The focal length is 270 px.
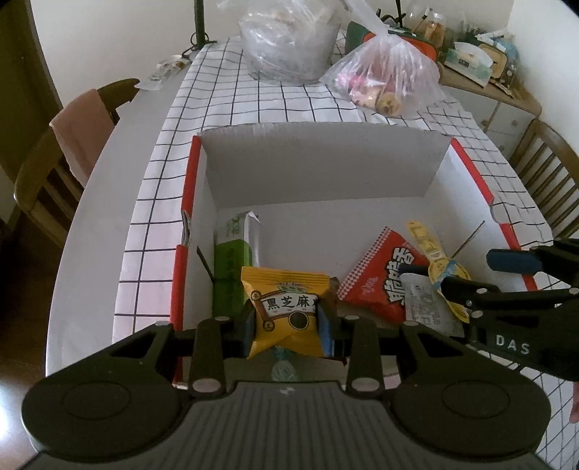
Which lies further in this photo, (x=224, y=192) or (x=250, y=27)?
(x=250, y=27)

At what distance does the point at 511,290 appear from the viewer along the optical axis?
0.598 feet

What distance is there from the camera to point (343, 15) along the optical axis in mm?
429

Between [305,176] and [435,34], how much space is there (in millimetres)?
752

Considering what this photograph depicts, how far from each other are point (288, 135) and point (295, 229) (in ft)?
0.349

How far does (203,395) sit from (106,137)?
2.409 ft

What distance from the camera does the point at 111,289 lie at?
257 mm

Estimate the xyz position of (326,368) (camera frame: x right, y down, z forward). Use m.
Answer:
(0.036, 0.114, 0.221)

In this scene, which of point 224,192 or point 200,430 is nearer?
point 200,430

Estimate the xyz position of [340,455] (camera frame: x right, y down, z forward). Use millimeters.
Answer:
(10, 40, 38)

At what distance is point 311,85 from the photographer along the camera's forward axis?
1.653 feet

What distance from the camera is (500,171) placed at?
0.399 m

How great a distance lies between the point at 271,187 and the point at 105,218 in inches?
9.17

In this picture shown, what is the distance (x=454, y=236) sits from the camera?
0.274 metres

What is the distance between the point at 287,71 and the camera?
0.478 m

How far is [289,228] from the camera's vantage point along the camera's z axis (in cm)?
30.5

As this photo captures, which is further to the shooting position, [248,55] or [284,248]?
[248,55]

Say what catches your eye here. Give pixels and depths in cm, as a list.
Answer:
- checked tablecloth (253, 105): 45.0 cm
- yellow black-sesame snack packet (288, 309): 14.3 cm
- red snack bag (380, 286): 24.0 cm
- white cardboard box (318, 170): 28.6 cm
- green pack (232, 264): 24.4 cm
